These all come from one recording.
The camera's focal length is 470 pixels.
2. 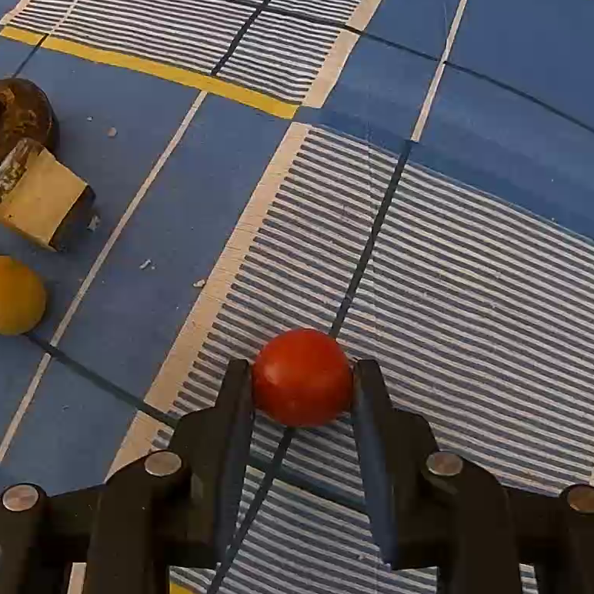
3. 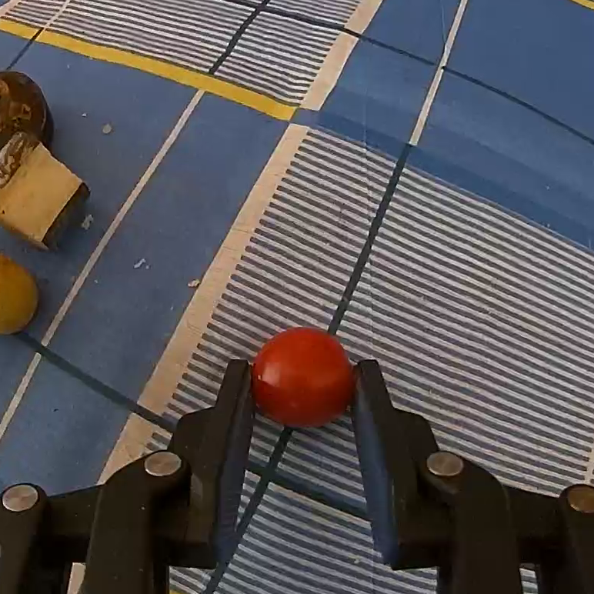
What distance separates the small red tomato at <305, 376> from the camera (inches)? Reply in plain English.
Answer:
From the lens, the small red tomato at <305, 376> is about 4.4 inches away.
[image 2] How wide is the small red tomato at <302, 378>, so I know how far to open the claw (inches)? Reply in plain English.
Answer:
The width of the small red tomato at <302, 378> is 1.0 inches.
